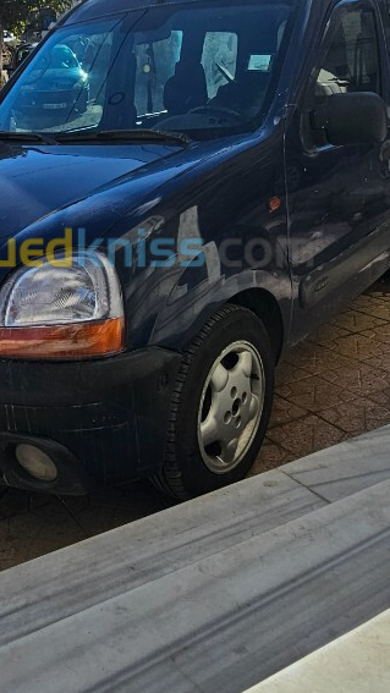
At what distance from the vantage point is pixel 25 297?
7.02 ft

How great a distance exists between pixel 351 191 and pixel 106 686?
91.8 inches

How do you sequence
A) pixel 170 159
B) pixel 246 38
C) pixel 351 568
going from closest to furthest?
pixel 351 568 < pixel 170 159 < pixel 246 38

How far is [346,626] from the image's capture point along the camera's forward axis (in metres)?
1.80

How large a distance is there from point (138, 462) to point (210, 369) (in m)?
0.39

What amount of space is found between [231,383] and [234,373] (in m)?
0.03

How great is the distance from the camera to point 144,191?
90.7 inches

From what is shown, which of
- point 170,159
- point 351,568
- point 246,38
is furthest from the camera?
point 246,38

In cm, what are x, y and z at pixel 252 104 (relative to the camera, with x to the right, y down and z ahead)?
(22, -91, 284)

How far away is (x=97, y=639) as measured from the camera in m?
1.78

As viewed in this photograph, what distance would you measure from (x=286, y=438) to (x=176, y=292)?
1.13 m

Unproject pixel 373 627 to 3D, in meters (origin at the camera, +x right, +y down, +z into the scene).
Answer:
(0.38, 0.59, 1.78)

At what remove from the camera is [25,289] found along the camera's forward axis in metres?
2.14

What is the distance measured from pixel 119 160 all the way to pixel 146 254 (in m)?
0.59

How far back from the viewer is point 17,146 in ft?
10.1

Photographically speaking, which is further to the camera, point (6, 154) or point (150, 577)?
point (6, 154)

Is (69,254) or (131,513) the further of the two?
(131,513)

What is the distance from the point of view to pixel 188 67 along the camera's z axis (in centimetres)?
308

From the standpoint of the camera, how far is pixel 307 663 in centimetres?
168

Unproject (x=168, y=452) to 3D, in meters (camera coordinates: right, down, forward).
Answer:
(-0.09, 0.32, 2.41)

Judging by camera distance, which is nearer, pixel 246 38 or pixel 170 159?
pixel 170 159

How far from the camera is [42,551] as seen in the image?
2556 millimetres

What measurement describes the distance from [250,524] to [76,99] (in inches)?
77.0
